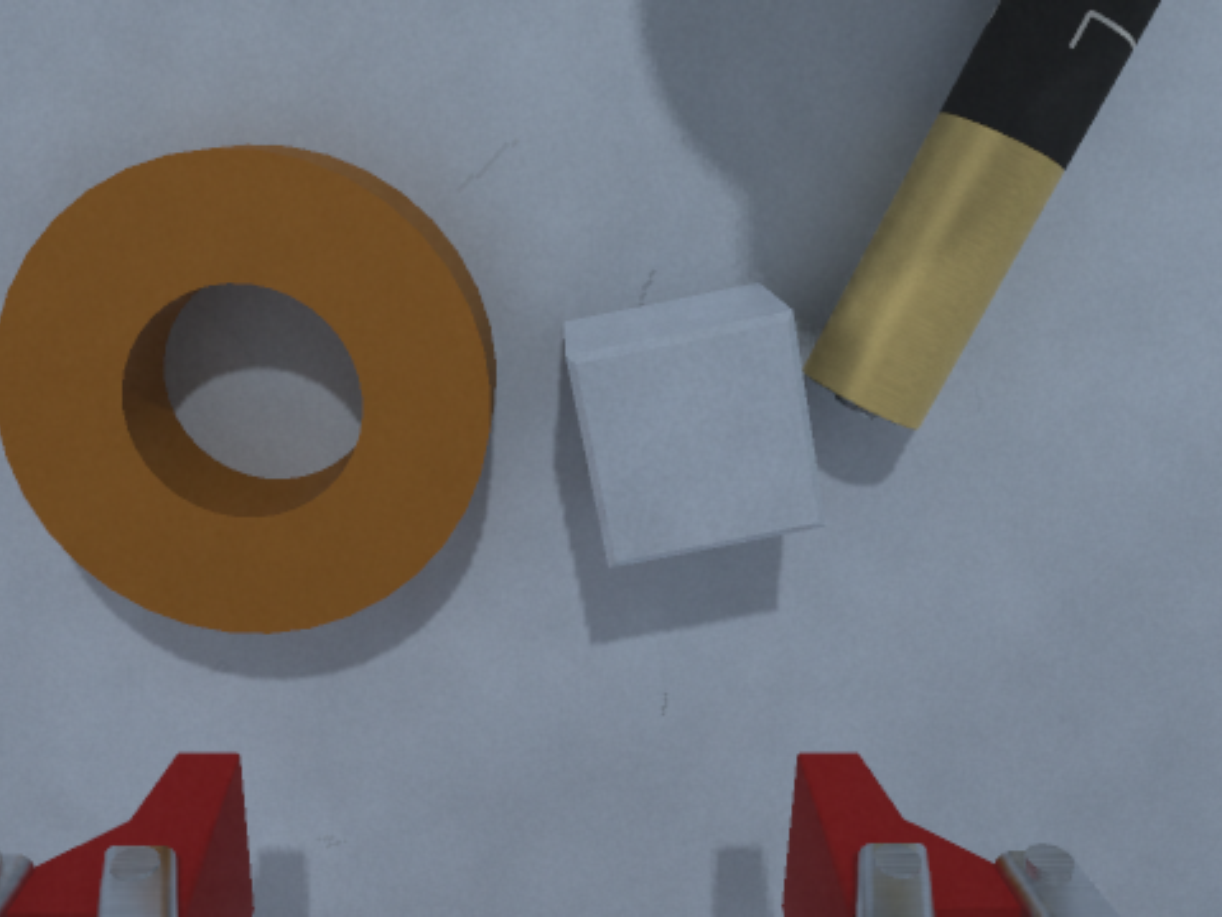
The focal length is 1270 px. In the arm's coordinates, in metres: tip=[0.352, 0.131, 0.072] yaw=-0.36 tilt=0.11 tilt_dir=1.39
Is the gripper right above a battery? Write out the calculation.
Battery: at (971, 199)
Going straight down, the gripper lands at: (527, 654)
Offset right in the image ≈ 0.056 m
Offset up in the image ≈ 0.071 m
Image right, in the arm's axes = (cos(yaw), sin(yaw)) = (cos(-0.36), sin(-0.36)) = (0.936, -0.352)
Image up, in the arm's axes = (-sin(yaw), cos(yaw)) = (0.352, 0.936)
Move = offset right · image right + offset up · image up = 0.056 · (0.936, -0.352) + 0.071 · (0.352, 0.936) = (0.077, 0.047) m
Goal = tip + move = (0.352, 0.131) + (0.077, 0.047) = (0.429, 0.178) m
Distance to move = √(0.077² + 0.047²) = 0.090 m
Lined up (within 0.02 m)? 0.090 ≥ 0.02, so no
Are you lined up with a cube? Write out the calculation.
Cube: at (693, 424)
Going straight down, the gripper lands at: (527, 654)
Offset right in the image ≈ 0.021 m
Offset up in the image ≈ 0.044 m
Image right, in the arm's axes = (cos(yaw), sin(yaw)) = (cos(-0.36), sin(-0.36)) = (0.936, -0.352)
Image up, in the arm's axes = (-sin(yaw), cos(yaw)) = (0.352, 0.936)
Move = offset right · image right + offset up · image up = 0.021 · (0.936, -0.352) + 0.044 · (0.352, 0.936) = (0.035, 0.034) m
Goal = tip + move = (0.352, 0.131) + (0.035, 0.034) = (0.387, 0.165) m
Distance to move = √(0.035² + 0.034²) = 0.049 m
Lined up (within 0.02 m)? 0.049 ≥ 0.02, so no
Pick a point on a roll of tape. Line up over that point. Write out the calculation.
Roll of tape: at (128, 431)
Going straight down, the gripper lands at: (527, 654)
Offset right in the image ≈ -0.053 m
Offset up in the image ≈ 0.040 m
Image right, in the arm's axes = (cos(yaw), sin(yaw)) = (cos(-0.36), sin(-0.36)) = (0.936, -0.352)
Image up, in the arm's axes = (-sin(yaw), cos(yaw)) = (0.352, 0.936)
Move = offset right · image right + offset up · image up = -0.053 · (0.936, -0.352) + 0.040 · (0.352, 0.936) = (-0.036, 0.056) m
Goal = tip + move = (0.352, 0.131) + (-0.036, 0.056) = (0.316, 0.187) m
Distance to move = √((-0.036)² + 0.056²) = 0.067 m
Lined up before moving (within 0.02 m)? 0.067 ≥ 0.02, so no
